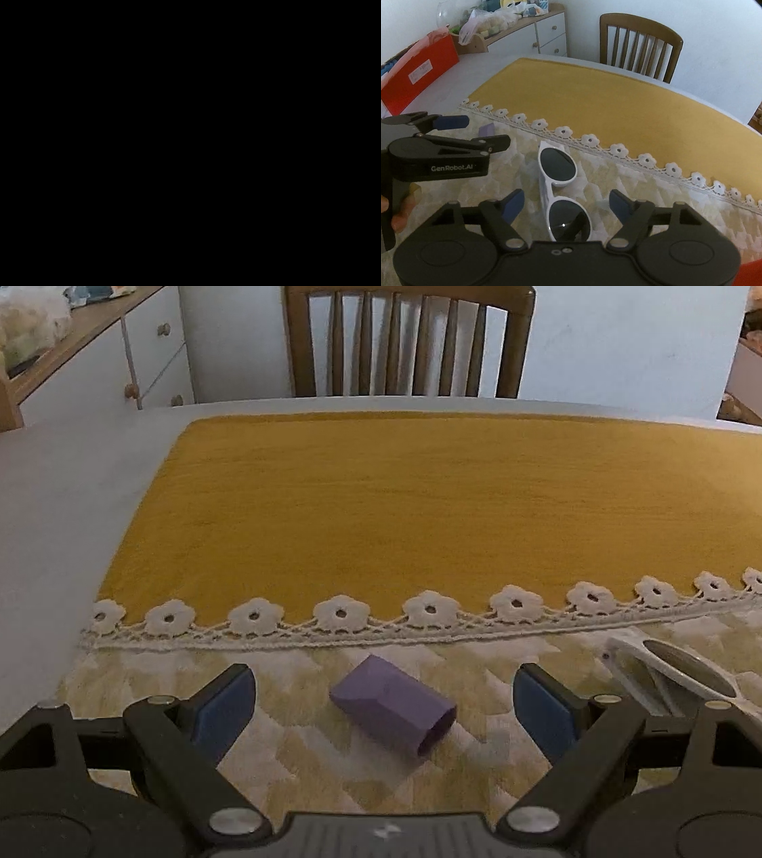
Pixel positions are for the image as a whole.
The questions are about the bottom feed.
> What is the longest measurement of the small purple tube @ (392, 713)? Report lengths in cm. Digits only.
3.7
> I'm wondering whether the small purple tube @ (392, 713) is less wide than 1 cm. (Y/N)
N
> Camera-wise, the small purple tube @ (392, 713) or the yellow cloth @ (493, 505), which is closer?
small purple tube
